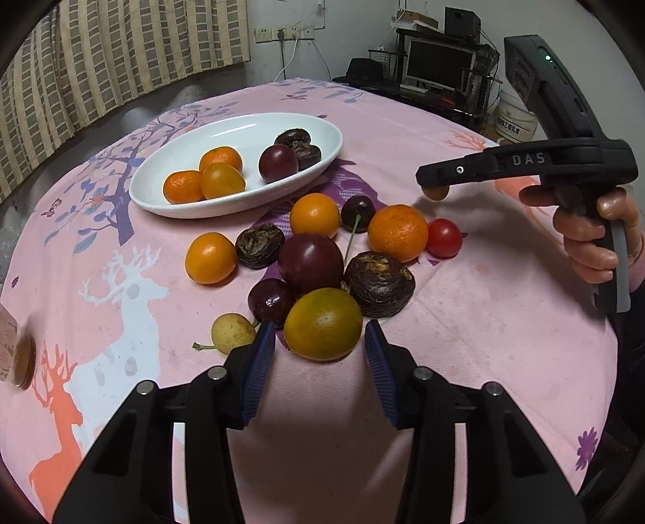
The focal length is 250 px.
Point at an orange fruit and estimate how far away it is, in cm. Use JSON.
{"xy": [397, 231], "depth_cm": 15.6}
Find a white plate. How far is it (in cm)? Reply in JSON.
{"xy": [249, 133], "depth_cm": 32.4}
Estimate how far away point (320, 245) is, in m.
0.142
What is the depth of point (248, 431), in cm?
10.5
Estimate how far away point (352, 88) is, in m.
0.495
